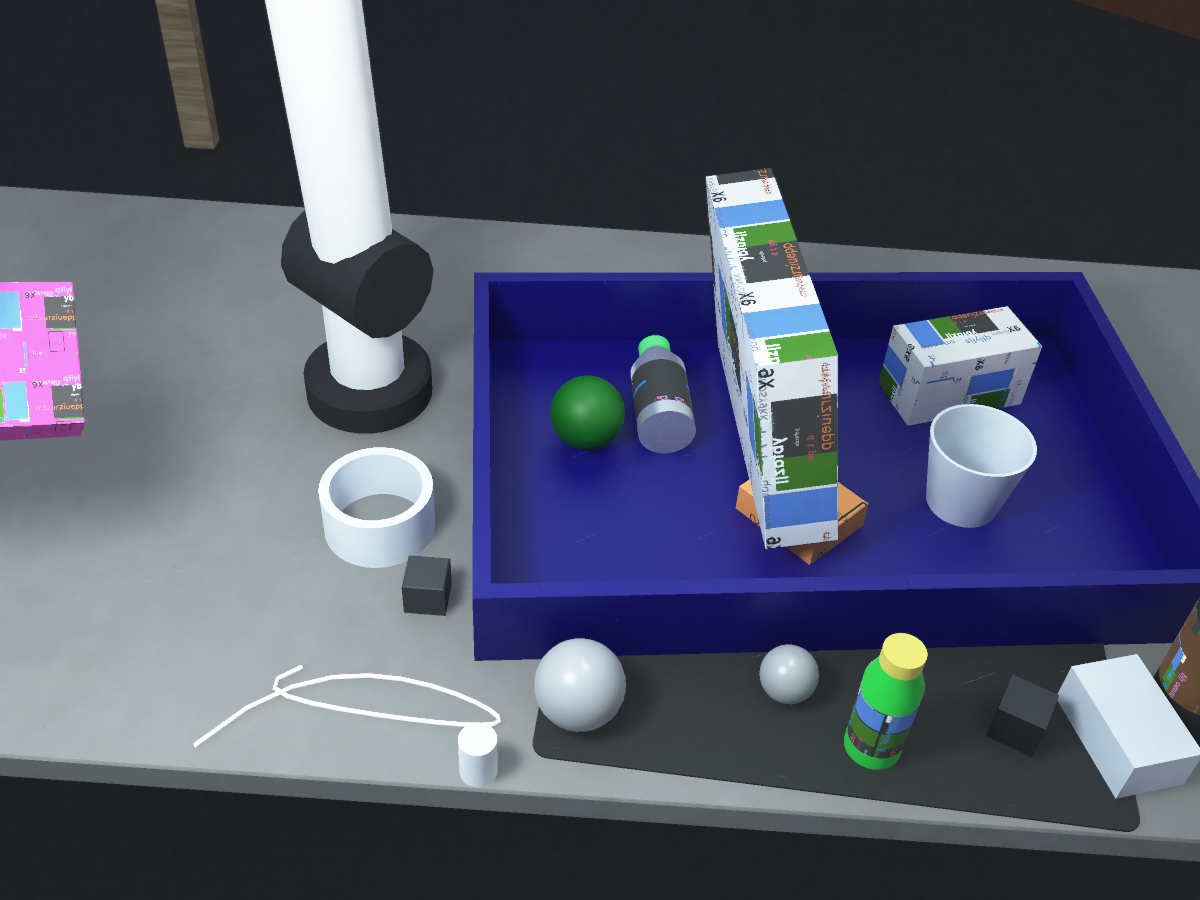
Q1. Say the depth of pixel <1008, 222>. No need to be exact.
A1. 265 cm

Q2. Say the depth of pixel <641, 281>. No need to be exact.
A2. 122 cm

Q3. Say the depth of the ball at <789, 674>. No need to be exact.
A3. 94 cm

Q4. Say the depth of pixel <673, 211>. No need to be exact.
A4. 262 cm

Q5. Say the depth of the cup at <979, 451>. No need to be exact.
A5. 113 cm

